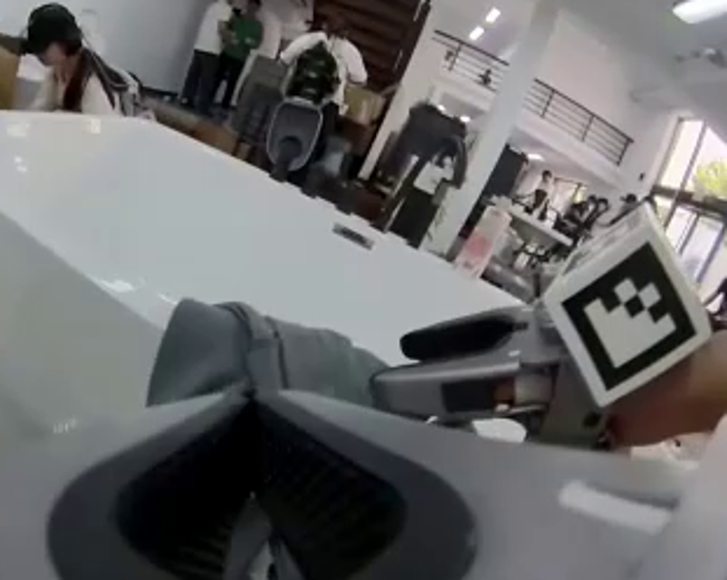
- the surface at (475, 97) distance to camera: 7.248 m.
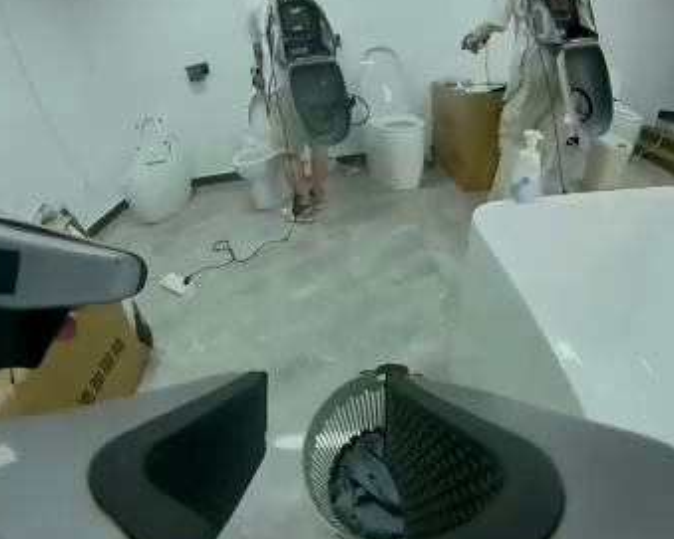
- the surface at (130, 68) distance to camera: 1.904 m.
